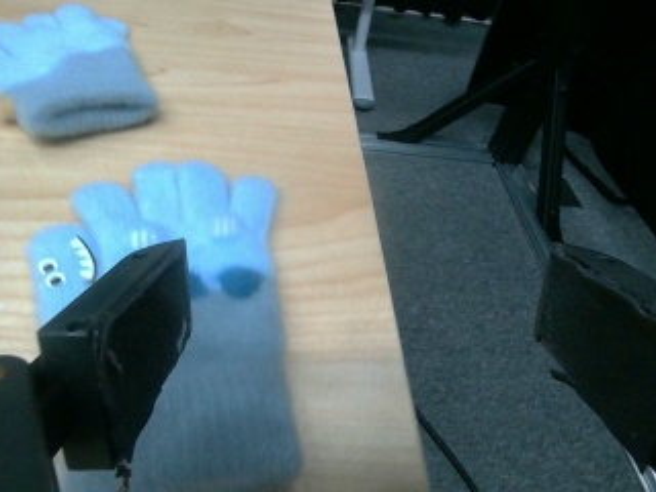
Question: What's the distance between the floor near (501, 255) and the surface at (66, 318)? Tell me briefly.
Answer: approx 1.1 m

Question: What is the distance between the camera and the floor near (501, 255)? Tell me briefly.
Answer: About 1.0 m from the camera.

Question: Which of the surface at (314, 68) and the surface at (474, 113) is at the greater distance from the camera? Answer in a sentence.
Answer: The surface at (474, 113) is farther.

